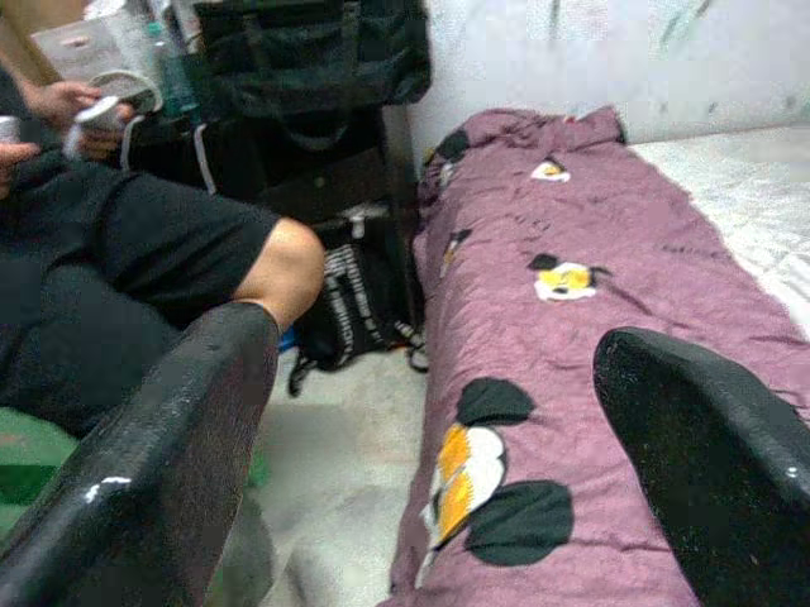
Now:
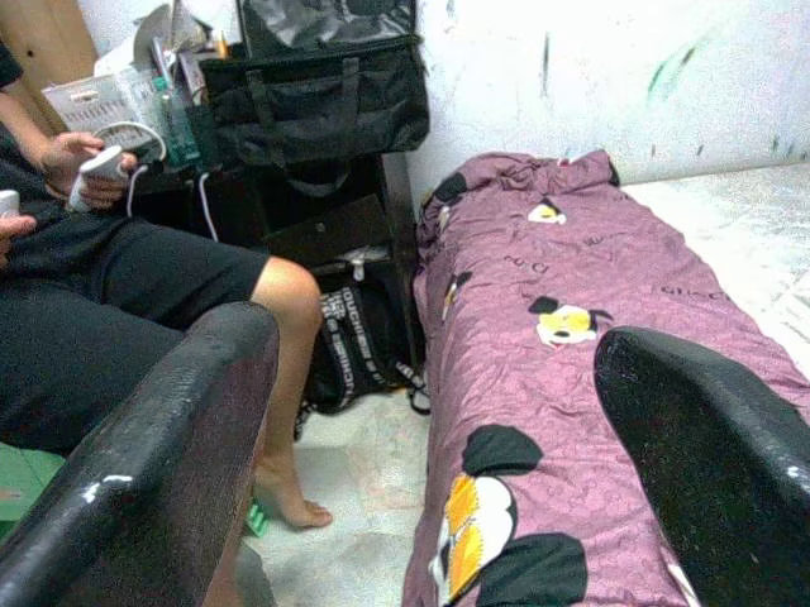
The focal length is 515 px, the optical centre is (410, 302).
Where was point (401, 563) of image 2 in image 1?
[397, 513]
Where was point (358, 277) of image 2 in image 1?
[358, 234]
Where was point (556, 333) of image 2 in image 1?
[554, 289]
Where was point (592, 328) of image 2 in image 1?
[592, 285]
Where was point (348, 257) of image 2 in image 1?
[347, 213]
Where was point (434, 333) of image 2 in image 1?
[433, 291]
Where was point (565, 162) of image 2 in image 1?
[571, 119]
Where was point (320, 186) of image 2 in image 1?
[319, 139]
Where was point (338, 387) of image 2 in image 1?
[337, 345]
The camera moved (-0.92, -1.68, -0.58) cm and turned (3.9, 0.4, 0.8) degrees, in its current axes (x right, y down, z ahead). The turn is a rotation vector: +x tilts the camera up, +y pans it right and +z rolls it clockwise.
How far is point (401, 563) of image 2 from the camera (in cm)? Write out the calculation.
In image 1: (397, 513)
Lens distortion: small
With the camera's turn undone = (397, 513) rotated by (-3.9, -0.4, -0.8) degrees = (396, 555)
Parallax in y = 555 - 563 = -8 px, too small to triangulate
Estimated depth ≈ 93.5 cm
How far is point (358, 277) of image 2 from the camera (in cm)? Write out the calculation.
In image 1: (358, 234)
Lens distortion: small
With the camera's turn undone = (358, 234) rotated by (-3.9, -0.4, -0.8) degrees = (354, 270)
Parallax in y = 270 - 277 = -7 px, too small to triangulate
Estimated depth ≈ 124.3 cm
